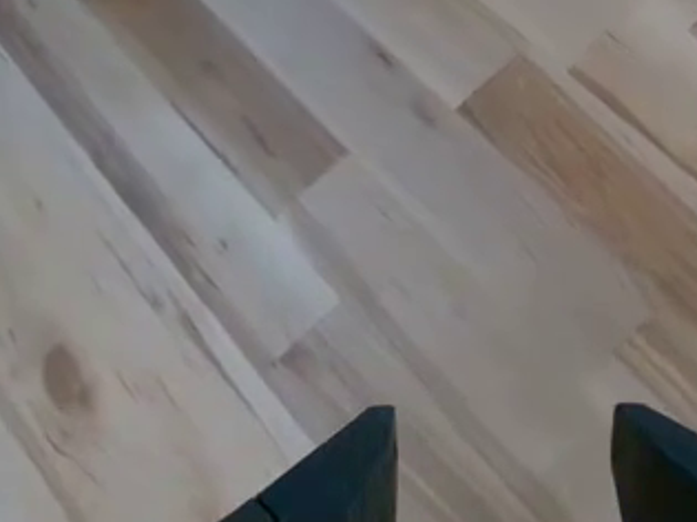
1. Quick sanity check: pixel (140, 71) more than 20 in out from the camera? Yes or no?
no
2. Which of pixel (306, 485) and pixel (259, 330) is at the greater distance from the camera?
pixel (259, 330)
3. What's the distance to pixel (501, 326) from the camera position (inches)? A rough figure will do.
11 in
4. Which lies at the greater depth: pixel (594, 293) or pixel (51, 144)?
pixel (51, 144)
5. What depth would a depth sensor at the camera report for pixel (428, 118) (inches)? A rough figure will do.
12 in
